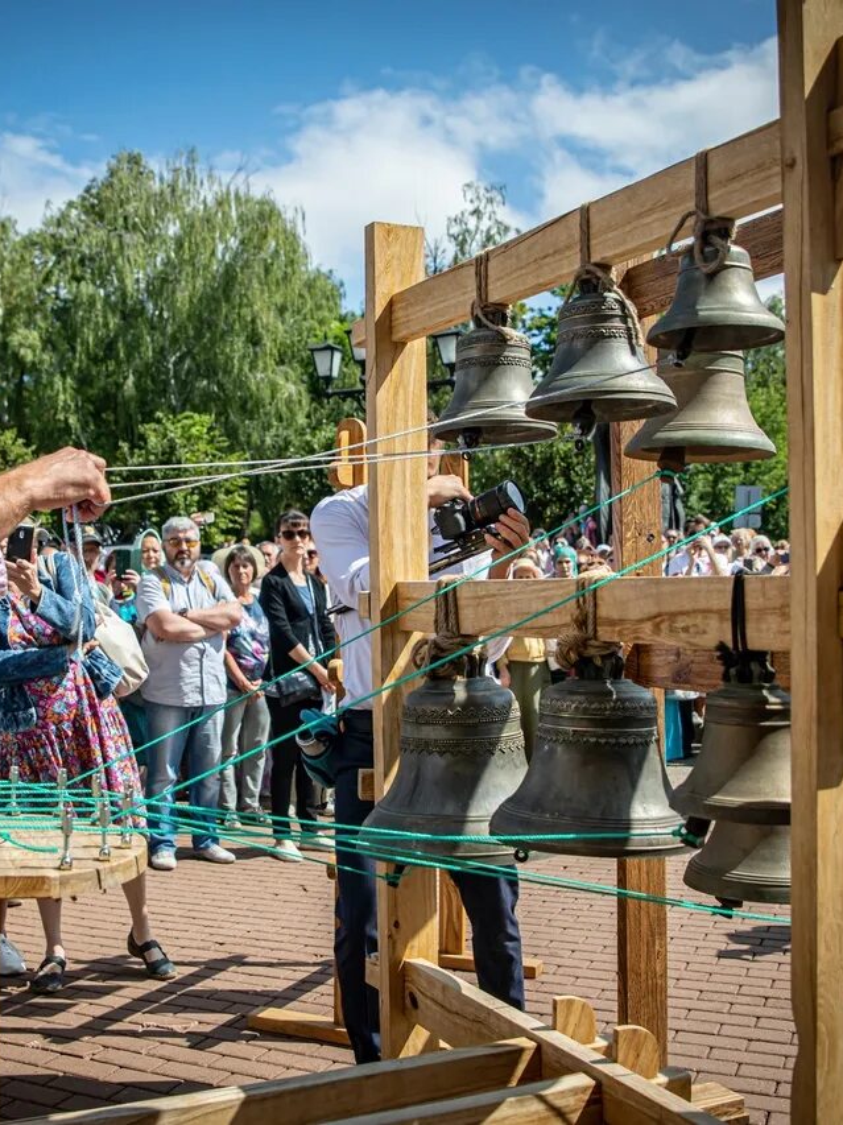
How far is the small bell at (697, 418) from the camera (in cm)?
322.5
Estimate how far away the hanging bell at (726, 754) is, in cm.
232.4
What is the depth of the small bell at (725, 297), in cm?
271.7
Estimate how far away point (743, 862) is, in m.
2.512
